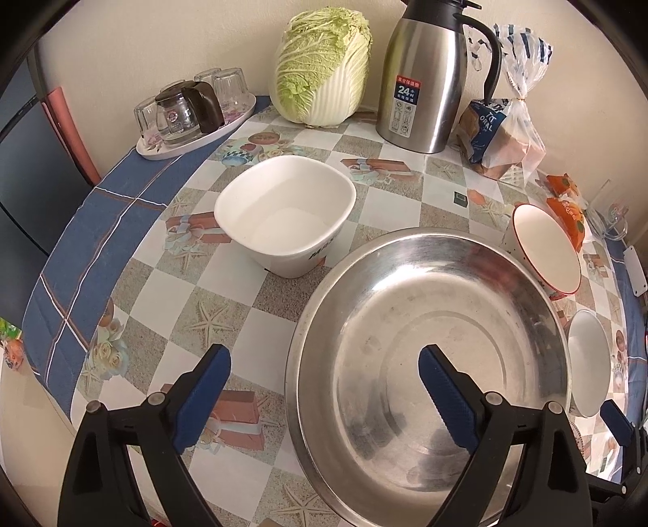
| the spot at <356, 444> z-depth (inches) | 5 |
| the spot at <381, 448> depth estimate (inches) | 5 |
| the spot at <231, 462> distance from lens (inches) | 6 |
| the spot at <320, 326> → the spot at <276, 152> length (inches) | 11 |
